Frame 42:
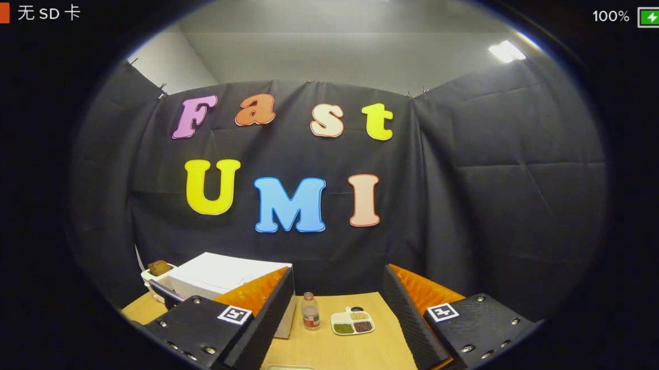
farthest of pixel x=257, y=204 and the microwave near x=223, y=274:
pixel x=257, y=204
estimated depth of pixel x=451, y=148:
70.0 cm
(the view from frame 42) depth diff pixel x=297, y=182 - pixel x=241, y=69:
-73.6 cm
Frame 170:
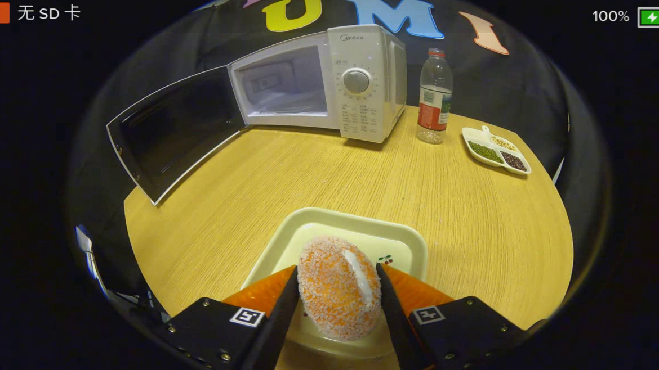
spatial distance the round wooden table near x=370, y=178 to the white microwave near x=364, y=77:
16.7 cm
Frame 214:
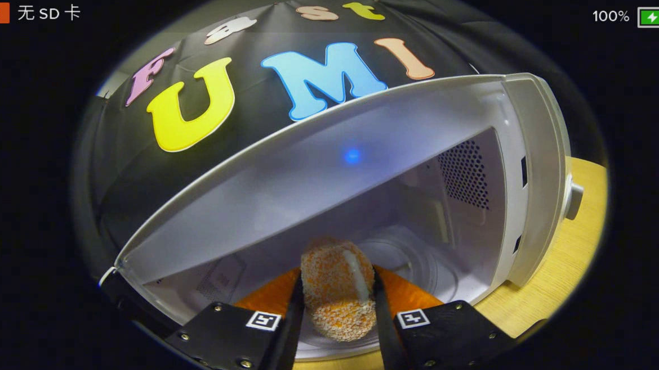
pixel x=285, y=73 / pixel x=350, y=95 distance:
21.1 cm
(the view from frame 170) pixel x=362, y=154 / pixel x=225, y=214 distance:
24.1 cm
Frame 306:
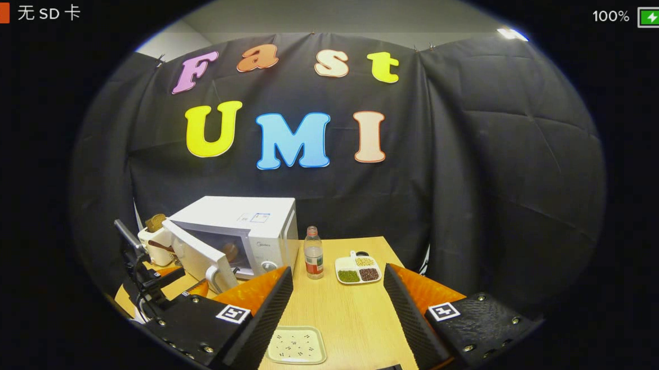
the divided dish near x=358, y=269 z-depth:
57.0 cm
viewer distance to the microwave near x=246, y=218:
48.2 cm
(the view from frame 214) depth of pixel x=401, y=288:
9.5 cm
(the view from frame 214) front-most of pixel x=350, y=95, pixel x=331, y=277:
pixel x=331, y=277
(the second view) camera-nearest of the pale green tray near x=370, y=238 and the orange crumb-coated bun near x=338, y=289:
the orange crumb-coated bun
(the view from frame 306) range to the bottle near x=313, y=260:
50.4 cm
